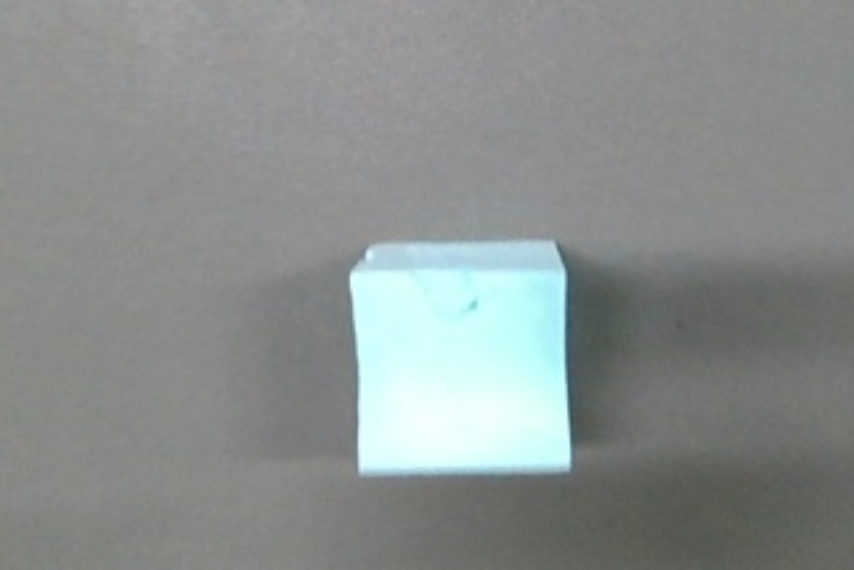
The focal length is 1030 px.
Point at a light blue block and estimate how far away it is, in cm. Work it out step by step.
Location: (454, 319)
Edges: (359, 363), (563, 354)
Apparent size = √((563 - 359)² + (363 - 354)²) = 204 px
Physical size ≈ 5.7 cm
Depth = focal length · physical size / apparent size = 1030 · 5.7 / 204 = 28.8 cm
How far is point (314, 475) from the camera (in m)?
0.352
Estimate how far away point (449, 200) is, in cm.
33.5
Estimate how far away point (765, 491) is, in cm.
35.4
